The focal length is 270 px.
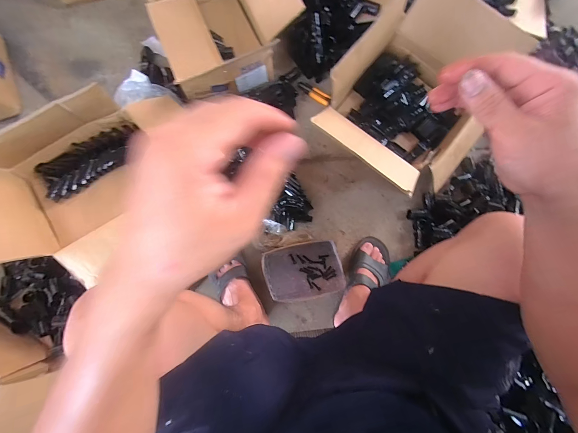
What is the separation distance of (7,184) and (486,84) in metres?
0.930

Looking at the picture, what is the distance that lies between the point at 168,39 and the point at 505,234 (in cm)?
95.2

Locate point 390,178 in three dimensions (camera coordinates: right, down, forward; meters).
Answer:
(0.238, -0.089, 0.627)

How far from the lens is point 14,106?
33.59 inches

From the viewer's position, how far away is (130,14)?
0.993m

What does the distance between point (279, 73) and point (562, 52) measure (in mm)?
941

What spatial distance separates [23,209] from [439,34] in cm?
115.0

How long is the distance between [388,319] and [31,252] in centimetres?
76.8

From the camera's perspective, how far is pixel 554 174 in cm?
21.5

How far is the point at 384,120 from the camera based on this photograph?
823 mm

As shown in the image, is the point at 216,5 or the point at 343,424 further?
the point at 216,5

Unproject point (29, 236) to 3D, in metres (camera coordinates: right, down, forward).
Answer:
(-0.591, 0.046, 0.611)

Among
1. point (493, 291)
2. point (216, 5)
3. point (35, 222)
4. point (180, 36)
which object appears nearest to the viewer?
point (493, 291)

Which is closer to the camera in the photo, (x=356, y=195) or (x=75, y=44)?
(x=356, y=195)

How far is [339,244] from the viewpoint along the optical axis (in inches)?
31.16

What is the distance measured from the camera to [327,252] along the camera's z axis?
2.574ft

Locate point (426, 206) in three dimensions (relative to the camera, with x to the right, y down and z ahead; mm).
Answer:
(411, -31, 801)

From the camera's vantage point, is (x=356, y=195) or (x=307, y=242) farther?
(x=356, y=195)

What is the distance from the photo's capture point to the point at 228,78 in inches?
30.31

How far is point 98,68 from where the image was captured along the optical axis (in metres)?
0.939

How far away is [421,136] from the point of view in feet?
2.628

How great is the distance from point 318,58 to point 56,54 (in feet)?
2.996

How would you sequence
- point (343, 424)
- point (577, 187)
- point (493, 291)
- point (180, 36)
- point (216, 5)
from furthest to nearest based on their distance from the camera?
point (216, 5) → point (180, 36) → point (493, 291) → point (343, 424) → point (577, 187)
